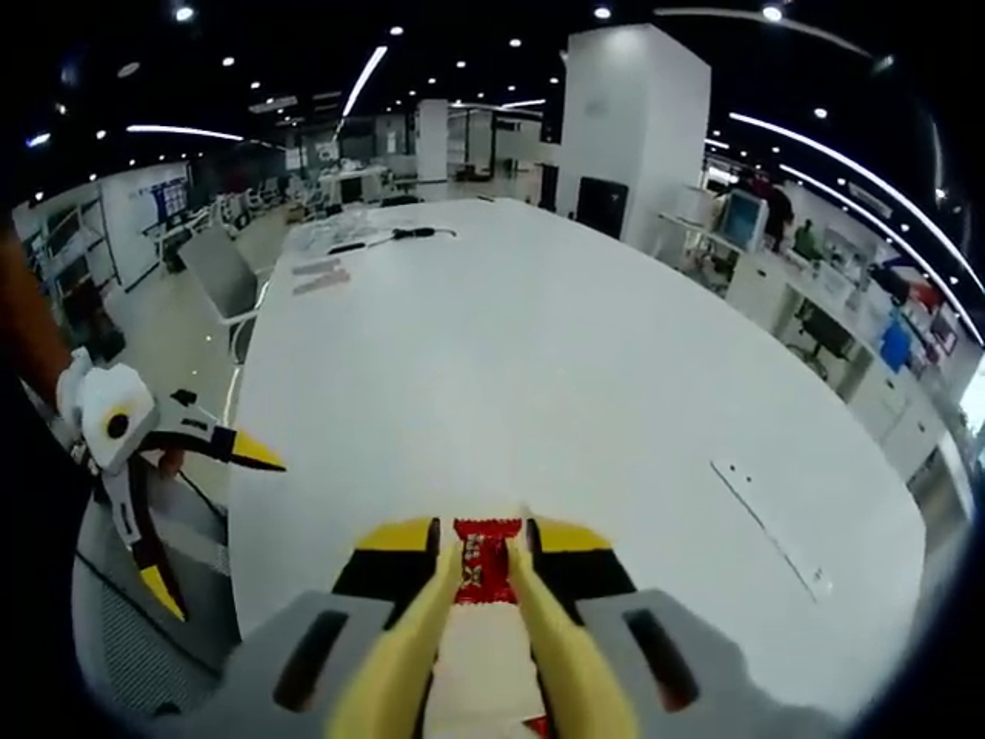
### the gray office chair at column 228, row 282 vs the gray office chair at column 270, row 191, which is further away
The gray office chair at column 270, row 191 is farther.

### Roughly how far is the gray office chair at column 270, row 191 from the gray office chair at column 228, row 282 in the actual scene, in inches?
About 228.7 in, straight-line.

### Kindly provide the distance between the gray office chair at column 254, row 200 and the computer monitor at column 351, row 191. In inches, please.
Just about 100.6 in.

